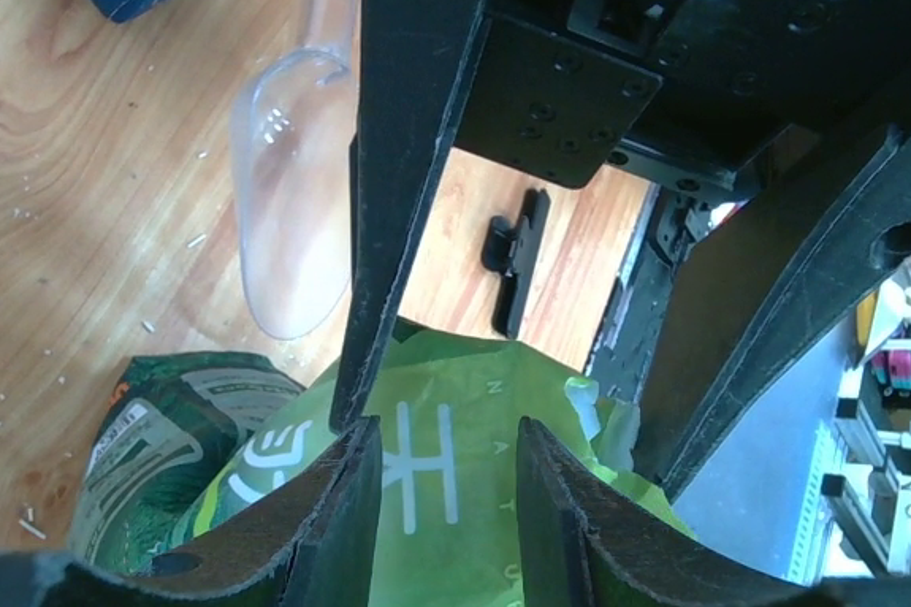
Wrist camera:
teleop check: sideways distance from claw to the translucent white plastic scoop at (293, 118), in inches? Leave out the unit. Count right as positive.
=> -3.0
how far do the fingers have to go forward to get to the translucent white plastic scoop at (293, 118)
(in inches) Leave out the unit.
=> 8.3
